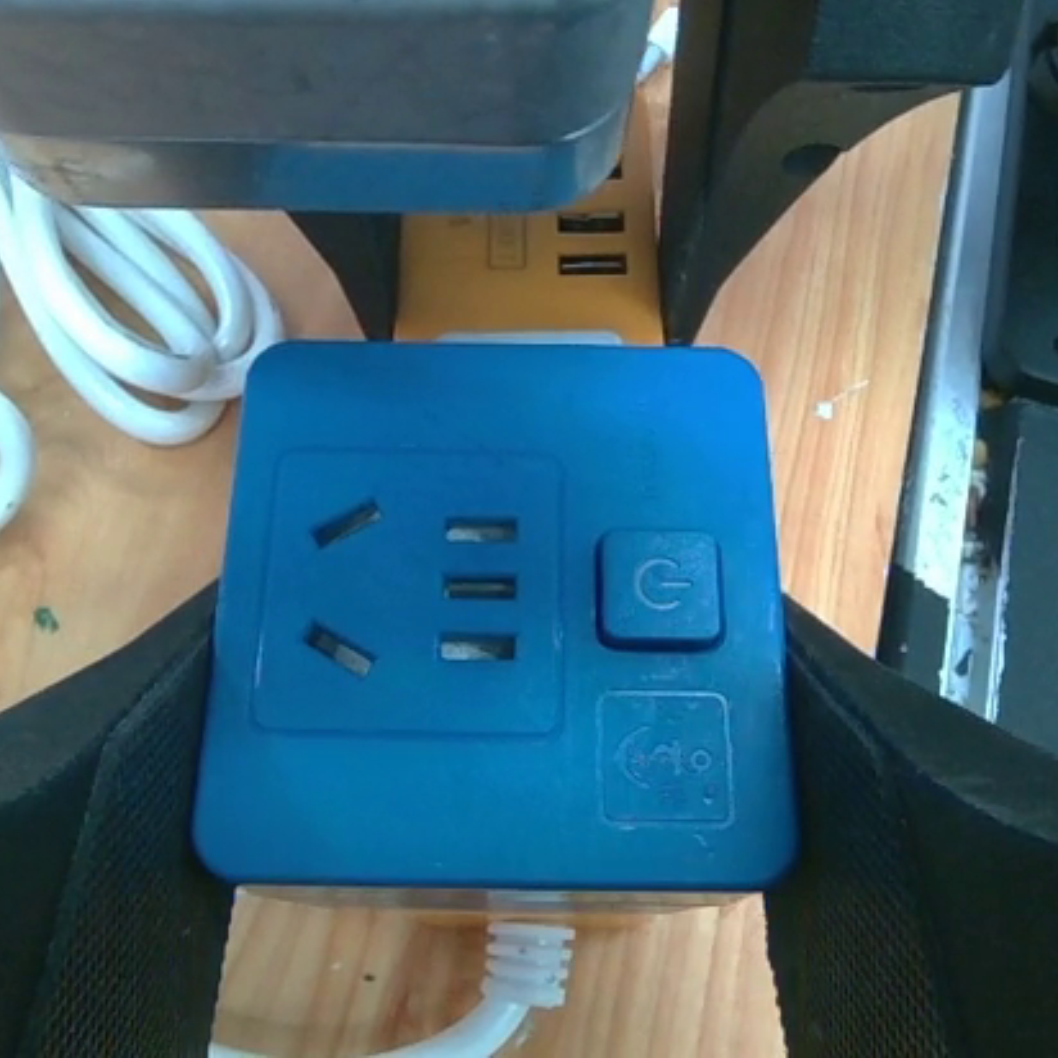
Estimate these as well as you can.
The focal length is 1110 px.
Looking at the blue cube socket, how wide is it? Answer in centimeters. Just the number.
5.8
